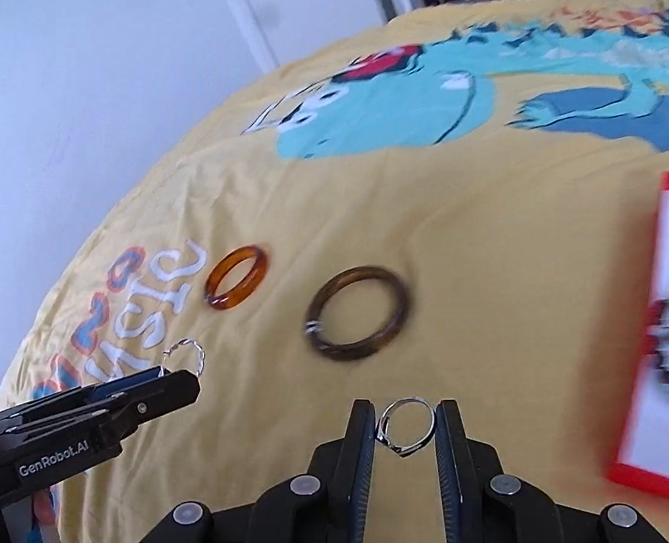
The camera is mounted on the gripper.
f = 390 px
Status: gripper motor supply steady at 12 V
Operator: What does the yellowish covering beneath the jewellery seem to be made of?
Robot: It seems to be made of fabric.
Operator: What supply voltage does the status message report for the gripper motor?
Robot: 12 V
Operator: what depth is the red box at (638, 437) at
In centimetres, please. Just the number.
Robot: 12.9
Operator: Which one is closer to the lens, pixel (84, 270) or pixel (289, 20), in this image?
Robot: pixel (84, 270)
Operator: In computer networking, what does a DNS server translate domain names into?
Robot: IP addresses
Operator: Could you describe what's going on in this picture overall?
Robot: Black gripper jaws hold a small ring above a surface where two larger ring-shaped pieces of jewellery lie. Another gripper reaches in from the left with a ring at its tip. Cartoon artwork and lettering decorate the surface, and part of a red-edged object shows on the right.
Operator: How far does pixel (469, 534) sit from pixel (570, 39) (centimetres)? Just the number.
Robot: 73.3
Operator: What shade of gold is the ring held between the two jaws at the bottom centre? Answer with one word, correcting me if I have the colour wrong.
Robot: Silver
